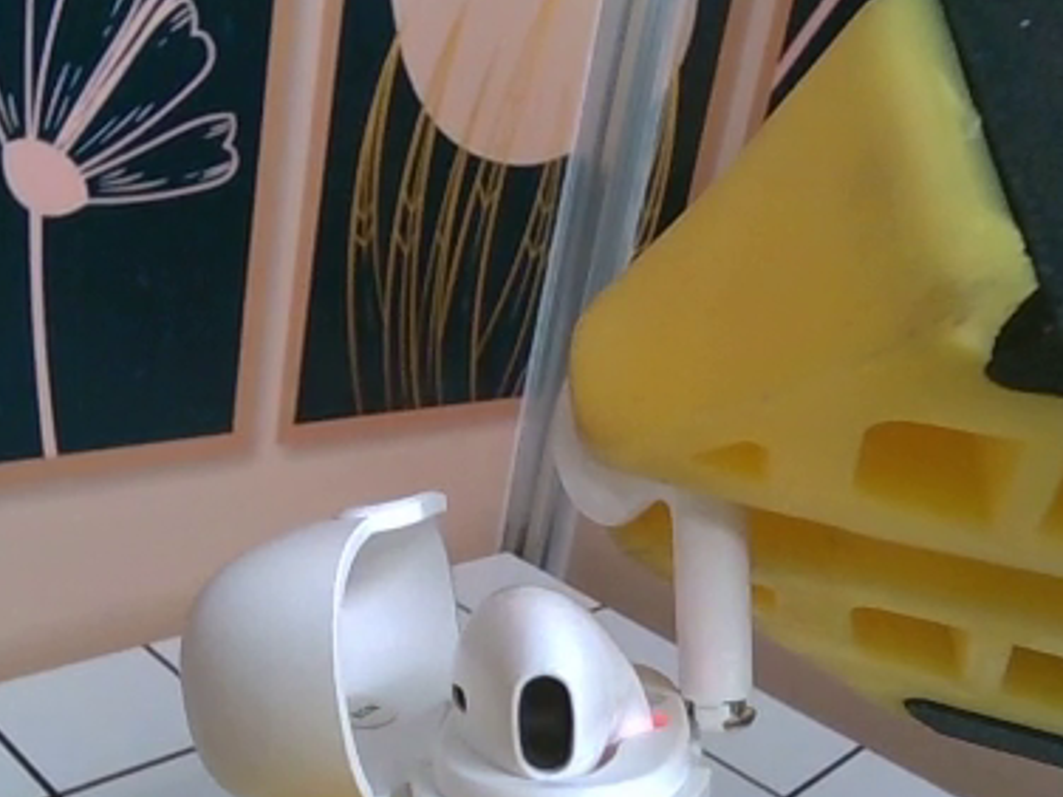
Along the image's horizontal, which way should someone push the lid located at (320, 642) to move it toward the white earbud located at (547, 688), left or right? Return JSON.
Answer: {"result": "right"}
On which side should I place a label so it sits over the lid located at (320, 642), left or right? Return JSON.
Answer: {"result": "left"}
